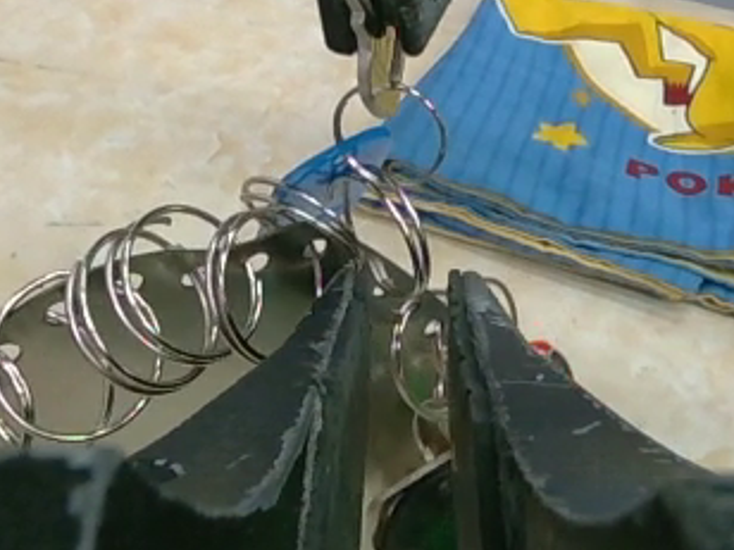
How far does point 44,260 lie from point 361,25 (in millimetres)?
324

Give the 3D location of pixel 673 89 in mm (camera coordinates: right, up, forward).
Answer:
(168, 102, 496)

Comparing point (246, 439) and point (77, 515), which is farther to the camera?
point (246, 439)

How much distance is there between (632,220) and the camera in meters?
0.40

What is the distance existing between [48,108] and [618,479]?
47.2 cm

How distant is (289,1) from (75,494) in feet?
1.92

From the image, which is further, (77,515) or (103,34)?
(103,34)

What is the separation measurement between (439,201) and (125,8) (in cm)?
27.6

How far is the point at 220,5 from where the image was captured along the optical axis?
581mm

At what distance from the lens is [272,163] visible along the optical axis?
0.46 metres

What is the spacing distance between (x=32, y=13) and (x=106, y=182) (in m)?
0.19

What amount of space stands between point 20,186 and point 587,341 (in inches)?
10.60

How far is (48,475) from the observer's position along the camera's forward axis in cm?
3.5

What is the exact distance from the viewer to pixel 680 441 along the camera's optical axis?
34.6cm

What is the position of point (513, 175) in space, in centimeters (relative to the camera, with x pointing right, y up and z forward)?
(6.8, 4.7, 42.7)

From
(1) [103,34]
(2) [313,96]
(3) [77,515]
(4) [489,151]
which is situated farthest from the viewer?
(1) [103,34]

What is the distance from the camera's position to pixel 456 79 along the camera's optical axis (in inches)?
19.19

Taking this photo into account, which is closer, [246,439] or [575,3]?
[246,439]

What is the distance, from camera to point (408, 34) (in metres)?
0.12

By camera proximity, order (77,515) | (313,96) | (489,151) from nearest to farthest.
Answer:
(77,515)
(489,151)
(313,96)

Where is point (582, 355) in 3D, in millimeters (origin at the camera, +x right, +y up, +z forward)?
(87, -32, 375)

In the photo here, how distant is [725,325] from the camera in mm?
390

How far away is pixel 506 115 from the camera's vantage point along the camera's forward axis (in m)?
0.47
